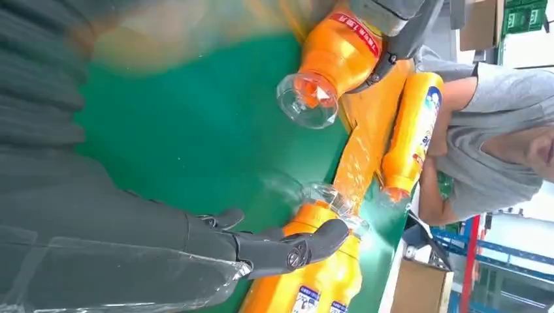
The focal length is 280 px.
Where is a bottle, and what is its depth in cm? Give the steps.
Position in the image: (422, 94)
Endpoints: (390, 206), (429, 73)
Span in pixels = √((429 - 390)² + (206 - 73)²) = 139 px
Physical span ≈ 28.5 cm
Depth = focal length · physical span / span in pixels = 280 · 28.5 / 139 = 57.4 cm
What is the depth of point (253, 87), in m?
0.283
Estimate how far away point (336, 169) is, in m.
0.439
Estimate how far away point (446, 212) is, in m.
0.880
